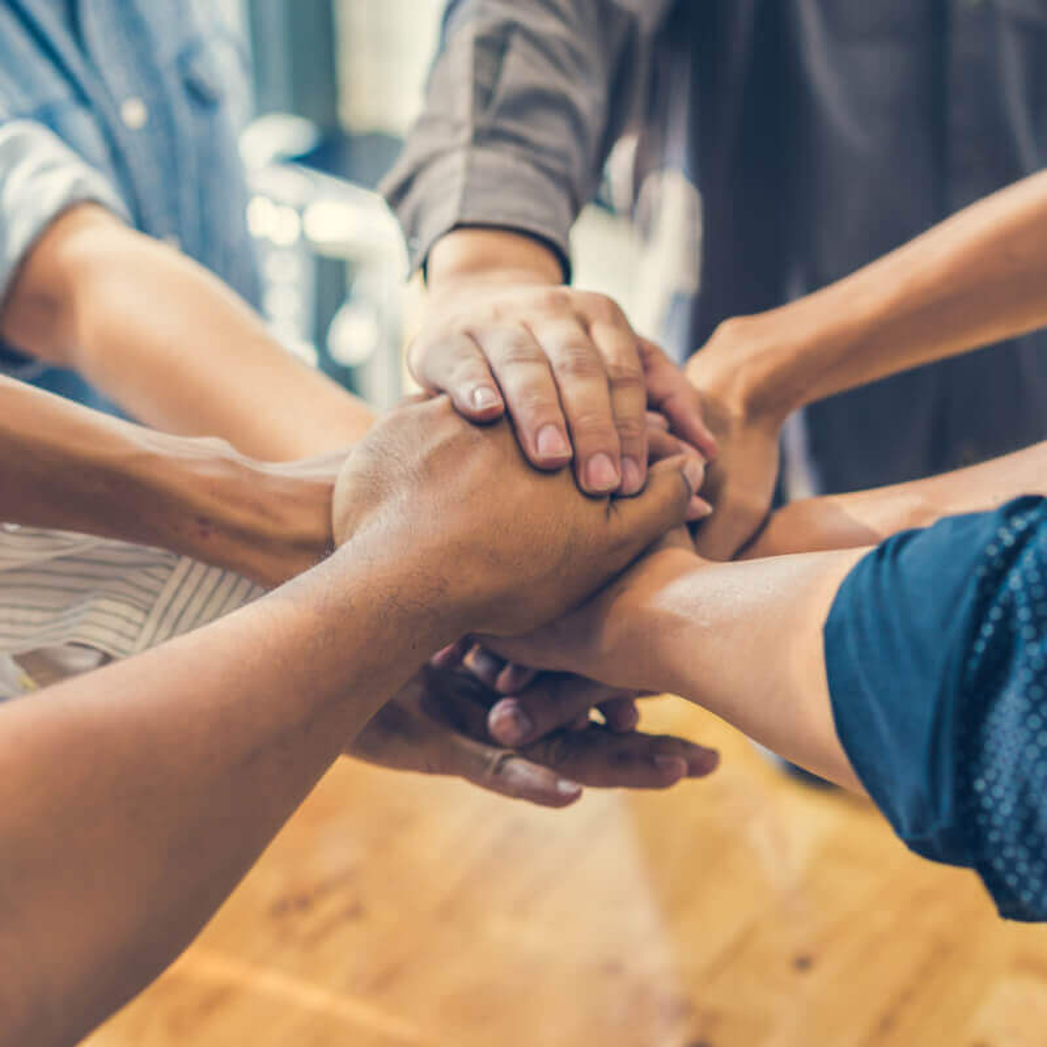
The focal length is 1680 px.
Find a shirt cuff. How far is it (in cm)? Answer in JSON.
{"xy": [908, 675], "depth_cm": 59.2}
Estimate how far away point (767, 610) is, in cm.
68.5
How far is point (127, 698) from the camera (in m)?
0.621
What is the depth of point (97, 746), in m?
0.603
